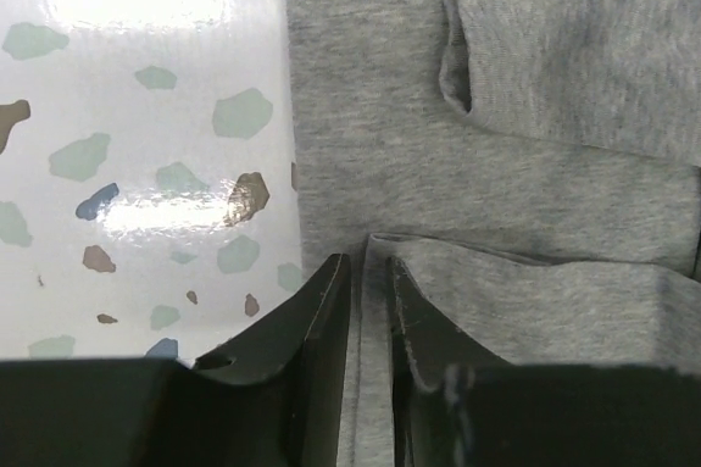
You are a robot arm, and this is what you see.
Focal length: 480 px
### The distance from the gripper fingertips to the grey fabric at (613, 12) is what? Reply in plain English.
Around 10.4 centimeters, I'd say.

